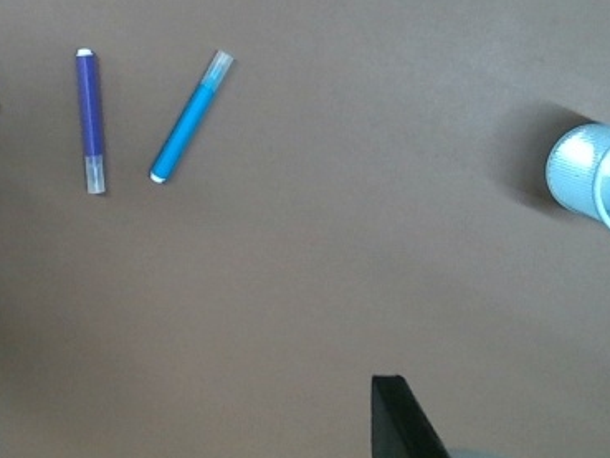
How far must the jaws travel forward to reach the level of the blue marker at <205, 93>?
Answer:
41.9 cm
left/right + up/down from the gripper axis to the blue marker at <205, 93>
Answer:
0.3 cm left, 6.6 cm up
